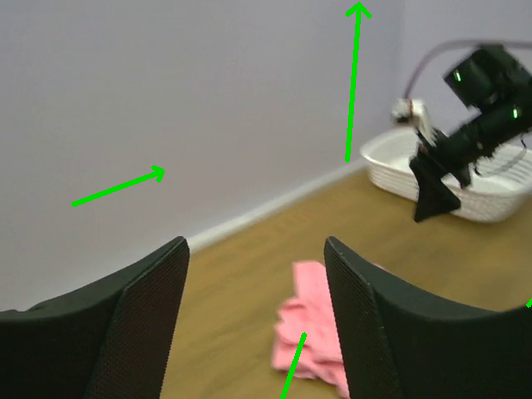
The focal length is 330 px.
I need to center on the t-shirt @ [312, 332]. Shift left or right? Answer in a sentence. I'd say right.
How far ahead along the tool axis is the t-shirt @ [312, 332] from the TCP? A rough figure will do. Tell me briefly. 8 centimetres more.
